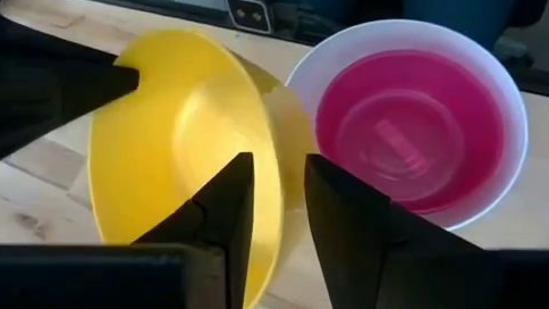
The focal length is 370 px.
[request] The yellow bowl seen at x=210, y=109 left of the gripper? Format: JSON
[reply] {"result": true}
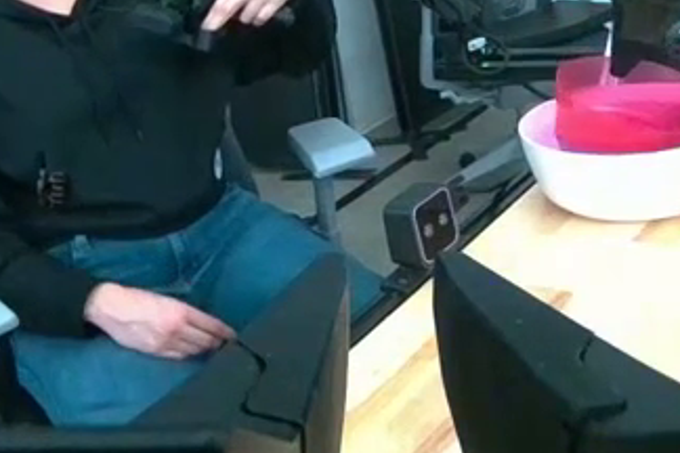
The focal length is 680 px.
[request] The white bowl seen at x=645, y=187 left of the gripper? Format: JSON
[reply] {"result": false}
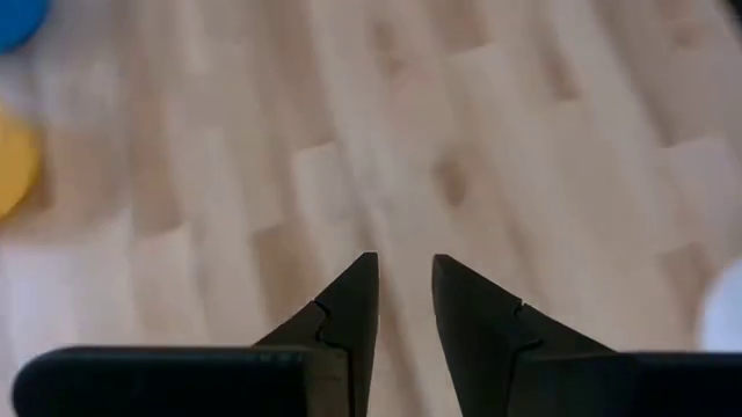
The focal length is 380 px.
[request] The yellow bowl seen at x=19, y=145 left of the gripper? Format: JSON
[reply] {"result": true}
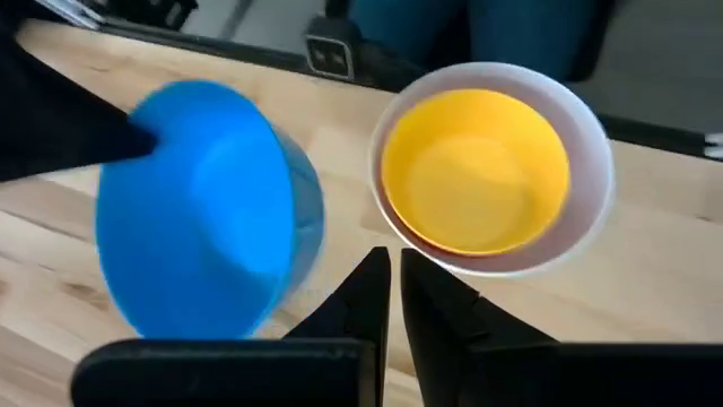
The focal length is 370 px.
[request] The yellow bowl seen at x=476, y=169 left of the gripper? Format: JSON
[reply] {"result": false}
